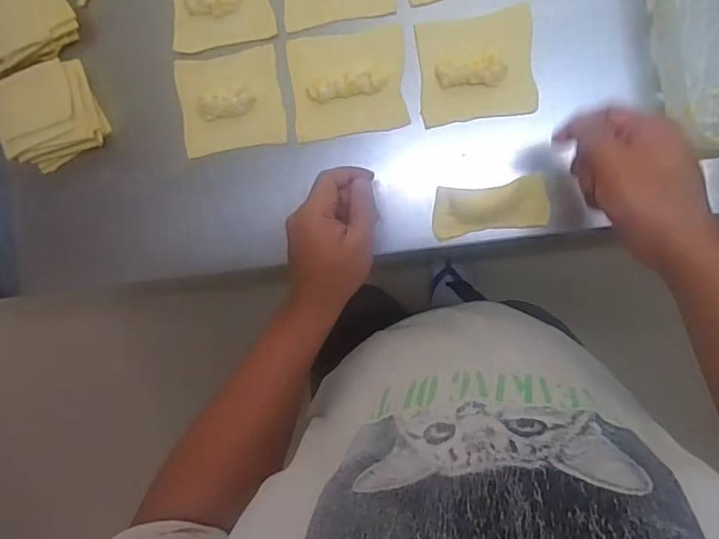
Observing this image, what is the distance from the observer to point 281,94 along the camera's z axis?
0.510 metres

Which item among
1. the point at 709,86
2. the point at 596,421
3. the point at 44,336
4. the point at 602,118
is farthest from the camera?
the point at 44,336

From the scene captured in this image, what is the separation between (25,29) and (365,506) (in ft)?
1.904

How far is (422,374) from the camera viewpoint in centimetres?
39.1

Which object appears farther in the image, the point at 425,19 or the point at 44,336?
the point at 44,336

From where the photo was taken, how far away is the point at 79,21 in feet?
1.752

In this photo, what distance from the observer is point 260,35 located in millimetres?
507

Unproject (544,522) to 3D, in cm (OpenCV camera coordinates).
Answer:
(8.9, 12.2, 24.3)

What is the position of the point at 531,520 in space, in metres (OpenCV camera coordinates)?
(0.084, 0.123, 0.245)

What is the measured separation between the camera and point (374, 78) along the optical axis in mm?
490

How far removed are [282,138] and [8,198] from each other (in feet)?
1.122

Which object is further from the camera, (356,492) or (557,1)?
(557,1)

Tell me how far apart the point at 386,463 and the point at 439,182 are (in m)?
0.290

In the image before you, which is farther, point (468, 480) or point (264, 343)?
point (264, 343)

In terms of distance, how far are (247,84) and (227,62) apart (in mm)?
30

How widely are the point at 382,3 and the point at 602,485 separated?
0.450 metres

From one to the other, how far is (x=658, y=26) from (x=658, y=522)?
0.421 m

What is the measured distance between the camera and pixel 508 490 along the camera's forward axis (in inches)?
10.42

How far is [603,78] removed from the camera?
46.9cm

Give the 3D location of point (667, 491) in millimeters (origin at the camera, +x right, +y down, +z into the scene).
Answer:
(150, 108, 244)

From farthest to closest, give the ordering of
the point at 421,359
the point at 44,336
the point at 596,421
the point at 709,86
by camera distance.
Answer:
the point at 44,336
the point at 709,86
the point at 421,359
the point at 596,421

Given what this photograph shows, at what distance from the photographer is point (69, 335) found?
1640 millimetres

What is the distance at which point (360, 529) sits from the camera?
0.252 meters
